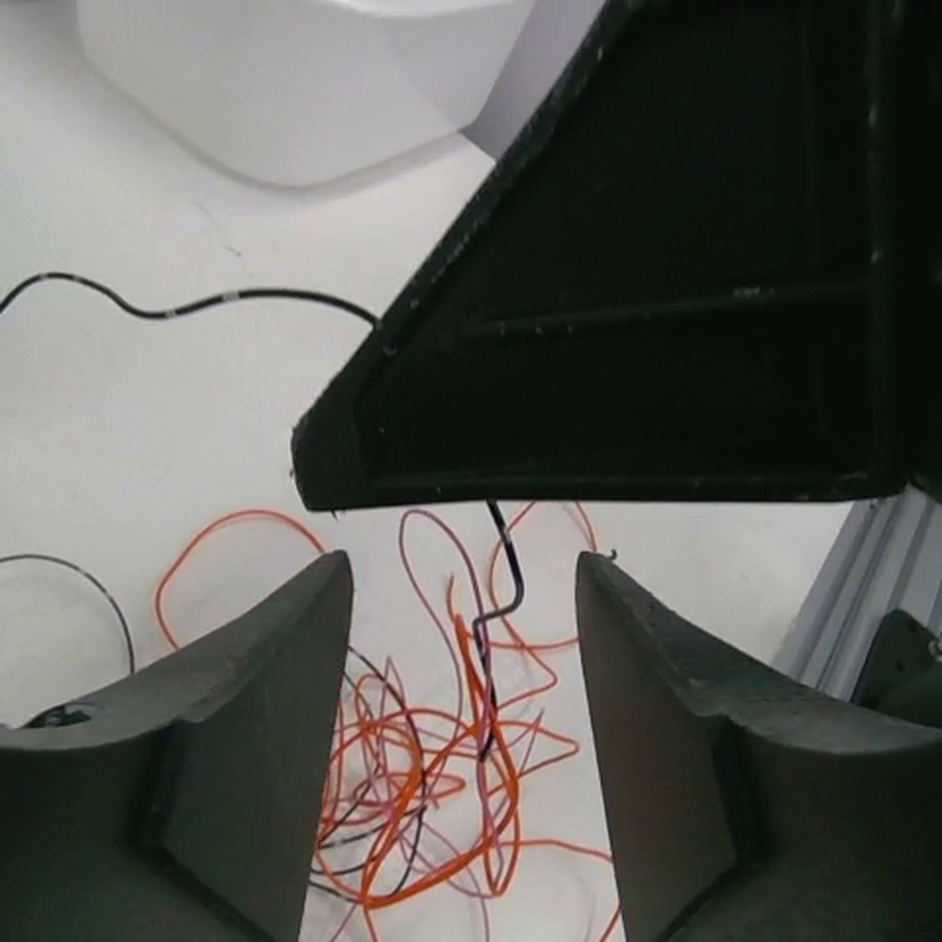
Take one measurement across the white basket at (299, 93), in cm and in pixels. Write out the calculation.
Actual span ≈ 28.9 cm
Edge pixels: (126, 93), (489, 93)
Span in pixels = 489 - 126 = 363 px
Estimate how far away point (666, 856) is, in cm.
8.0
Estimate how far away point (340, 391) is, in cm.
11.1
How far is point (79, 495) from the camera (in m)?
0.35
